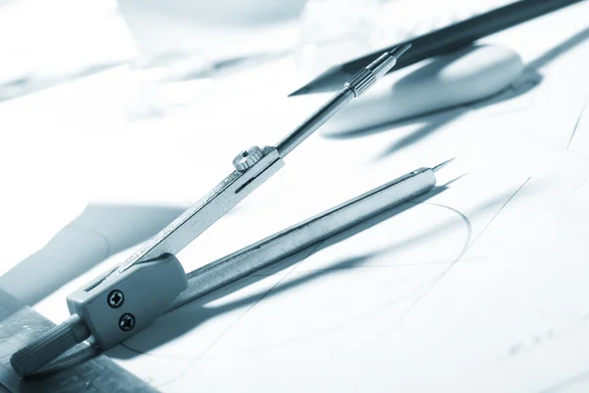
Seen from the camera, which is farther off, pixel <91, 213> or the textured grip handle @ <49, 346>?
Pixel <91, 213>
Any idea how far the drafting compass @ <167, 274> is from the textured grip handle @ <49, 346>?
About 3 cm
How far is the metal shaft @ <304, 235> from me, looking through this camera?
About 26 cm
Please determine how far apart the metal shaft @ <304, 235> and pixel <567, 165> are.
About 7 cm
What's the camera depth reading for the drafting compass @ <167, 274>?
About 24 cm
